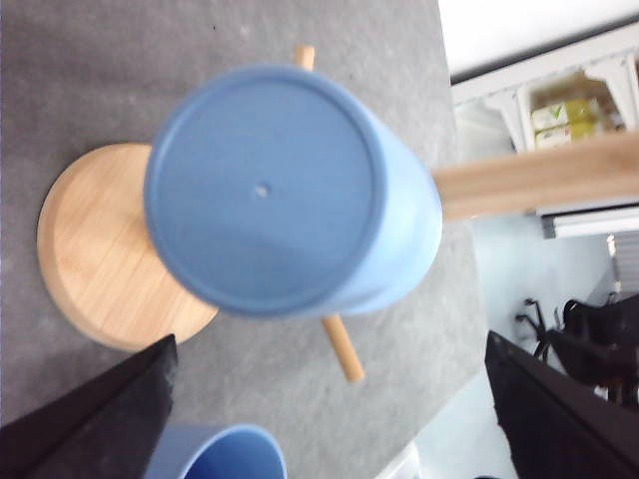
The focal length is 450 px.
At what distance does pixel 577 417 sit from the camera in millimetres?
85

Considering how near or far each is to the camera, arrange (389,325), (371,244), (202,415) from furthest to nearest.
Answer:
(389,325) → (202,415) → (371,244)

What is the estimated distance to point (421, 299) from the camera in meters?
0.689

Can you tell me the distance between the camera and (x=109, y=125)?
0.327 metres

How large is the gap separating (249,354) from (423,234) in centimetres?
28.7

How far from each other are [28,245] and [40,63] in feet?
0.392

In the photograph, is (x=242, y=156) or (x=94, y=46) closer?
(x=242, y=156)

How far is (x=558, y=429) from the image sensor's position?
0.296ft

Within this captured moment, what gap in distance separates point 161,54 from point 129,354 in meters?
0.237

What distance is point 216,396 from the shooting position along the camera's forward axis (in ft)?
1.218

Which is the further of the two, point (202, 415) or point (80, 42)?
point (202, 415)

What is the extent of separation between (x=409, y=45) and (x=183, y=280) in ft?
2.472

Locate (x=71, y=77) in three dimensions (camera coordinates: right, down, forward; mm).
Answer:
(-177, -110, 309)

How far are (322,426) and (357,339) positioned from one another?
4.32 inches

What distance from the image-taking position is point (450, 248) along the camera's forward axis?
80.3 centimetres

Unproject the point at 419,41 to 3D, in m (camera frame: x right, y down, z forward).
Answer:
(0.154, -0.348, 0.802)

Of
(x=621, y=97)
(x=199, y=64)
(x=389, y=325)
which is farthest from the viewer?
(x=621, y=97)

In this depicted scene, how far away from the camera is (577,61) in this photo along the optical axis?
1410mm

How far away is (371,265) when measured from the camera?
0.385ft

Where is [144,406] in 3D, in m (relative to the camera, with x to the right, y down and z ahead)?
(-0.042, 0.038, 0.103)

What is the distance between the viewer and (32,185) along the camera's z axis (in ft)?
0.926

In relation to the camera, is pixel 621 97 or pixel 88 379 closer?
pixel 88 379

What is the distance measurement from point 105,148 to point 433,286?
0.539 m
